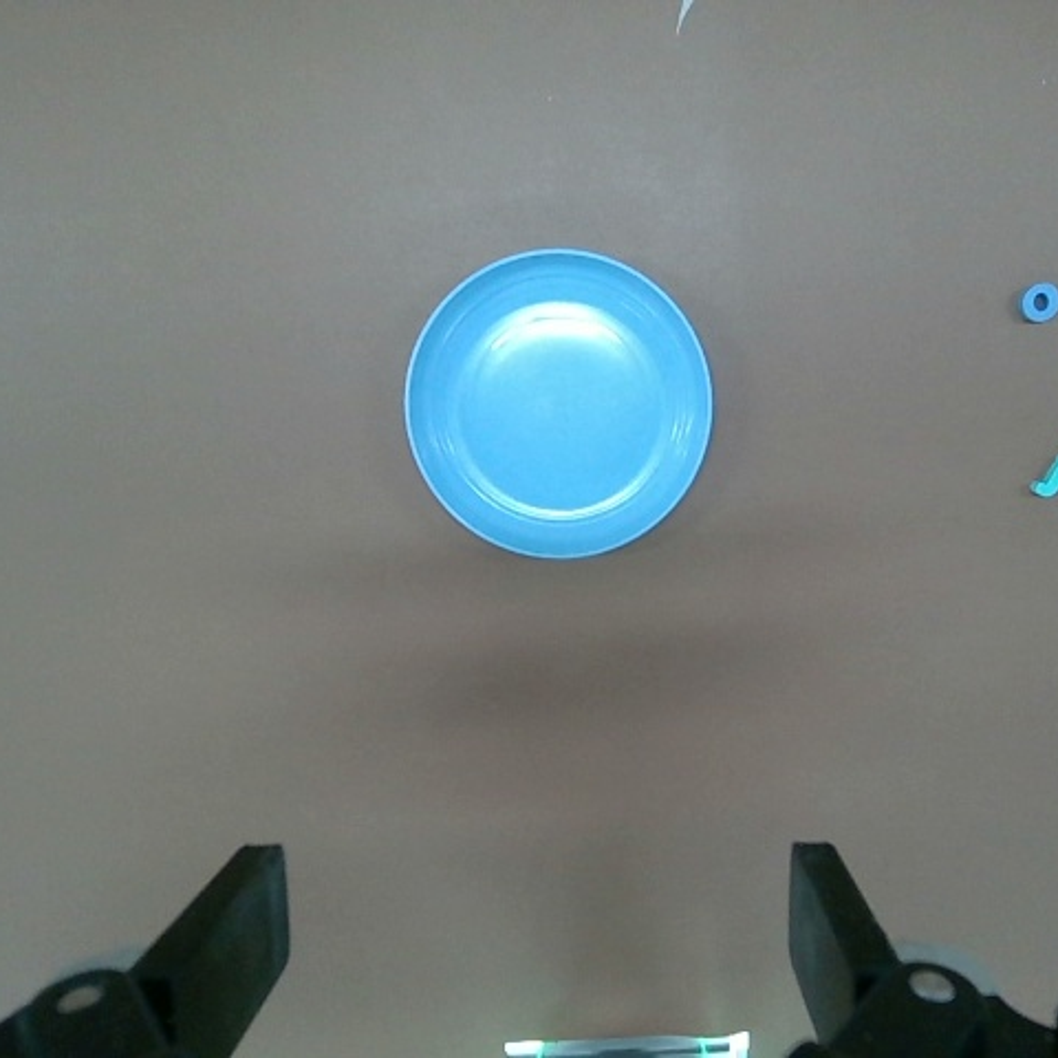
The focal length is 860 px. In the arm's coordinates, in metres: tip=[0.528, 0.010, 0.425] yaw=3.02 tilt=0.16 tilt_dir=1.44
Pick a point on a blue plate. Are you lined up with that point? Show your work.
Blue plate: at (556, 373)
Where the gripper would land: (580, 477)
Offset right in the image ≈ -0.013 m
Offset up in the image ≈ 0.069 m
Image right, in the arm's axes = (cos(yaw), sin(yaw)) = (cos(3.02), sin(3.02)) = (-0.993, 0.121)
Image up, in the arm's axes = (-sin(yaw), cos(yaw)) = (-0.121, -0.993)
Move = offset right × image right + offset up × image up = -0.013 × (-0.993, 0.121) + 0.069 × (-0.121, -0.993) = (0.005, -0.070) m
New position = tip + move = (0.528, 0.010) + (0.005, -0.070) = (0.533, -0.060) m
Distance to move = √(0.005² + (-0.070)²) = 0.070 m
Lined up (within 0.02 m)? 0.070 ≥ 0.02, so no
